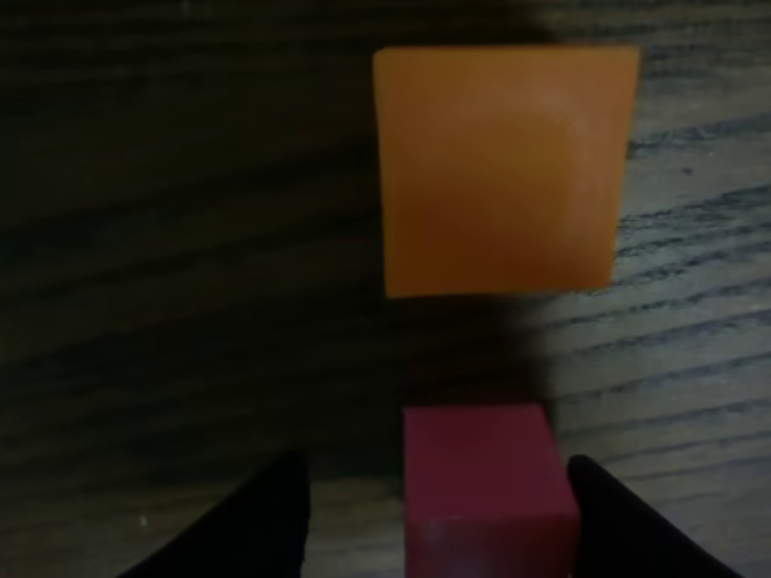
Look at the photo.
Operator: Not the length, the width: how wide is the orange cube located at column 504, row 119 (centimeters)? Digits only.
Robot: 2.4
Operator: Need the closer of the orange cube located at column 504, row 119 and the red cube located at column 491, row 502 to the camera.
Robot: orange cube
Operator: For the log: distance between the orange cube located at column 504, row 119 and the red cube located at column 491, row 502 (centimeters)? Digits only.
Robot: 5.3
